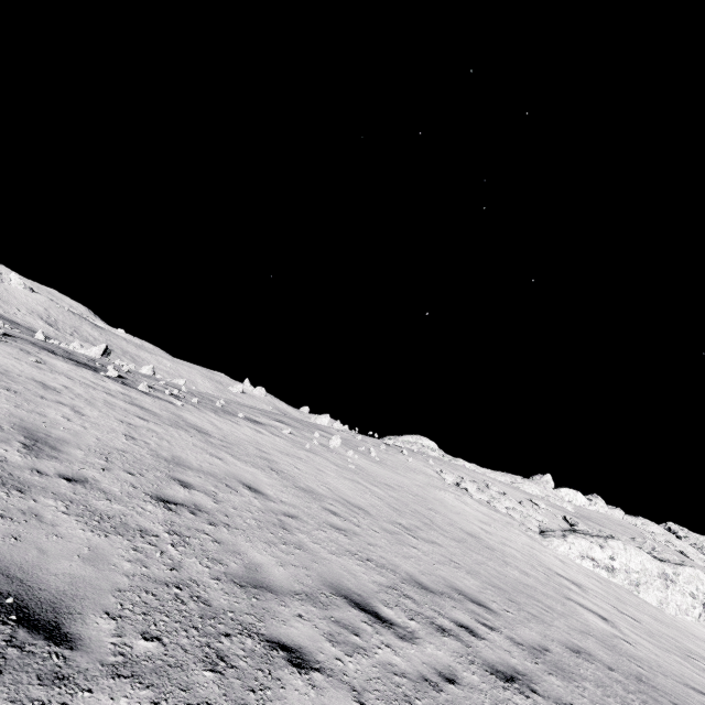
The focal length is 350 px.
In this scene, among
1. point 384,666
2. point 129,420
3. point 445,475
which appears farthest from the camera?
point 445,475

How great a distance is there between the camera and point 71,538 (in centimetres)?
383

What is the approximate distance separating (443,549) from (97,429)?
10.1 metres

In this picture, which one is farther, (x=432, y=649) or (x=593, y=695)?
(x=593, y=695)

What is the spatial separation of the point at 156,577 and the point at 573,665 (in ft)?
26.6

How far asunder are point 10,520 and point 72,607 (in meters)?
1.44

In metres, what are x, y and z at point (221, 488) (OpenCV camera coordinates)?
(-2.76, 2.87, 7.45)

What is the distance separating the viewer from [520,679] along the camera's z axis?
5.39m

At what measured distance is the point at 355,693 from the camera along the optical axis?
11.5ft

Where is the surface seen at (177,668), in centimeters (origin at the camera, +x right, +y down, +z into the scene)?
(-142, 257, 287)

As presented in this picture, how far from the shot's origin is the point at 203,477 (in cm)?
760

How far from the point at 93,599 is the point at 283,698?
6.22 feet

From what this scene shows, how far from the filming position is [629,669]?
8383 mm

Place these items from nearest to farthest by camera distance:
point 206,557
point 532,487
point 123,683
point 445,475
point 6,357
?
point 123,683 < point 206,557 < point 6,357 < point 445,475 < point 532,487

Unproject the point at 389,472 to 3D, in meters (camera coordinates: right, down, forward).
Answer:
(2.04, 6.60, 19.47)

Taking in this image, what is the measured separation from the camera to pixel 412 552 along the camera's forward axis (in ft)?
30.3

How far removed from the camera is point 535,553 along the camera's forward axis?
660 inches

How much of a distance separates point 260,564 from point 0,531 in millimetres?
3027

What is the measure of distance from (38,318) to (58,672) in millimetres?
77184

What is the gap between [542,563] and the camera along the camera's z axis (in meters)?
15.6

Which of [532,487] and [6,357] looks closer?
[6,357]

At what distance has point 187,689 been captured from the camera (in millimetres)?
2725

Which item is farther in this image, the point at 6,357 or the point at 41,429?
the point at 6,357
